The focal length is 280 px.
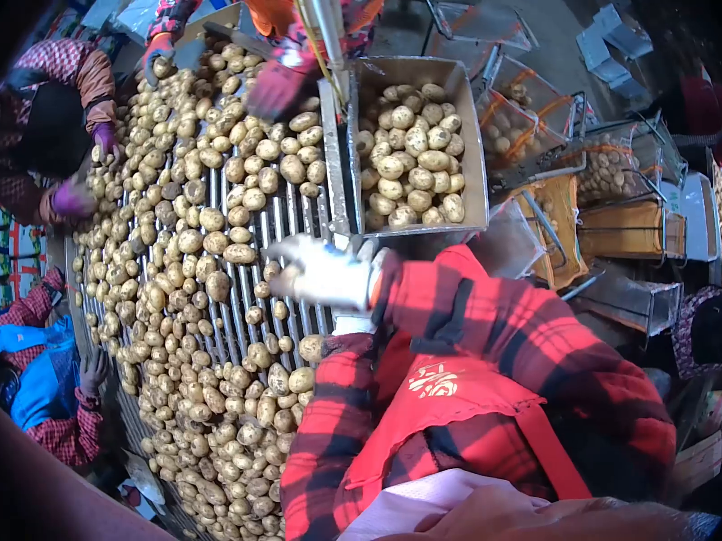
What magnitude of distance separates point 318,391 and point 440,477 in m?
0.284

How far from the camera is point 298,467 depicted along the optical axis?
29.4 centimetres

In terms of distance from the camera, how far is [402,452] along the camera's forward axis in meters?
0.218

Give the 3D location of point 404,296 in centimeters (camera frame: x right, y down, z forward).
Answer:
(4.8, 2.9, 30.4)

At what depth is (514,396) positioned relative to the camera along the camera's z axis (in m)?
0.209

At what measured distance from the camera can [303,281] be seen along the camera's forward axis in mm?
338

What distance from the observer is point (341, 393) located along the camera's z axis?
1.226 feet

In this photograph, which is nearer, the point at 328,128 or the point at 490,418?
the point at 490,418

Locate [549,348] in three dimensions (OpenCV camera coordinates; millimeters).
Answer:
(179, 73, 212)

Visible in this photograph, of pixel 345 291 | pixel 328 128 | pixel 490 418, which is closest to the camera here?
pixel 490 418

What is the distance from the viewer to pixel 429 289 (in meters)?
0.304

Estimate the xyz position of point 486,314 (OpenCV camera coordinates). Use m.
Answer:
(0.144, 0.050, 0.293)

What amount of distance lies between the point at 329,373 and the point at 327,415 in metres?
0.063

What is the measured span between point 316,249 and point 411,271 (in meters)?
0.122

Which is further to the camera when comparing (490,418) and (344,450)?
(344,450)

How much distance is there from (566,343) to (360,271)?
0.239m

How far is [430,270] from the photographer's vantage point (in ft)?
1.043

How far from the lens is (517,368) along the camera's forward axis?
24.4cm

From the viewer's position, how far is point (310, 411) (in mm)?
359

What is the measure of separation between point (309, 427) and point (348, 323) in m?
0.171

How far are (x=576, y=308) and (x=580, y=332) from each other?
1219mm

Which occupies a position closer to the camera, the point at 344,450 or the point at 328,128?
the point at 344,450

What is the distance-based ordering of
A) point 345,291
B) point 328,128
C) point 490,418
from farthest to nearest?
1. point 328,128
2. point 345,291
3. point 490,418
